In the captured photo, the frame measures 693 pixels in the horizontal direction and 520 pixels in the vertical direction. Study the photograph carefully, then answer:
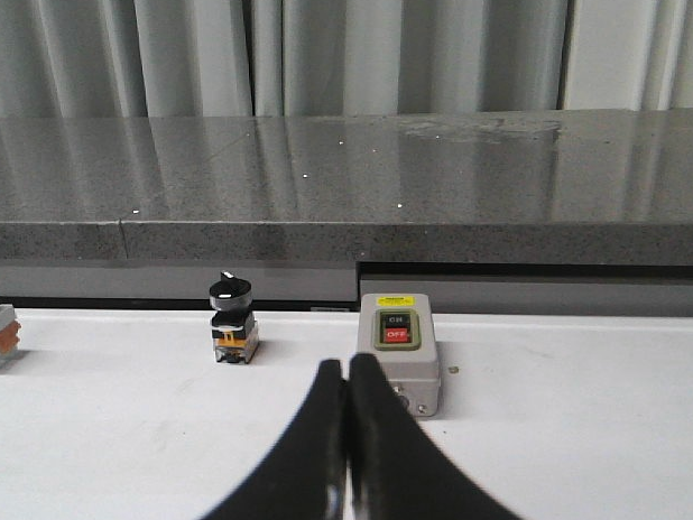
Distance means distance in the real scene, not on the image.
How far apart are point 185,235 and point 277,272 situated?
9.3cm

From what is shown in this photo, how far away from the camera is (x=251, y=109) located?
1103mm

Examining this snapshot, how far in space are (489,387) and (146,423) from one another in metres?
0.26

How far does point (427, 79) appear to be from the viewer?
111.4 cm

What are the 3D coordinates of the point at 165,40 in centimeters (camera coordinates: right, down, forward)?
(-35.3, -42.7, 107.3)

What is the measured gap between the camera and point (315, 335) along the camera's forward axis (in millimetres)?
509

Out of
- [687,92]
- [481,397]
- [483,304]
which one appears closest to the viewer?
[481,397]

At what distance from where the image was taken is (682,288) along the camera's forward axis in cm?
50.8

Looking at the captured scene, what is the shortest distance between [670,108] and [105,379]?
1.02 meters

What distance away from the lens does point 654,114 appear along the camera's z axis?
96.5 cm

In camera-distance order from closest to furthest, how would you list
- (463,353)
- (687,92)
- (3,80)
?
(463,353), (687,92), (3,80)

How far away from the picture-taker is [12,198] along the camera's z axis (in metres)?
0.60

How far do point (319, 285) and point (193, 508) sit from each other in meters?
0.25

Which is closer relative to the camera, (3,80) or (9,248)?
(9,248)

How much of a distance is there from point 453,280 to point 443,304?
0.03 meters

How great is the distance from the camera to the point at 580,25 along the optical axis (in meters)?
0.99

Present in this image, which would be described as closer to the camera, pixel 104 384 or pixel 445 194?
pixel 104 384

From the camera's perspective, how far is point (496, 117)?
987 millimetres

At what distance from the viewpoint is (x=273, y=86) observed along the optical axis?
3.502ft

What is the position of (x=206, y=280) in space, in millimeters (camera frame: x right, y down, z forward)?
(-139, 21, 549)

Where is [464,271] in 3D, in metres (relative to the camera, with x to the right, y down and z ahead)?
(0.112, 0.011, 0.523)

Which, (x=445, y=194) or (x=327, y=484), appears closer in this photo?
(x=327, y=484)

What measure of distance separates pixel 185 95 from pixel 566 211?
2.847 feet
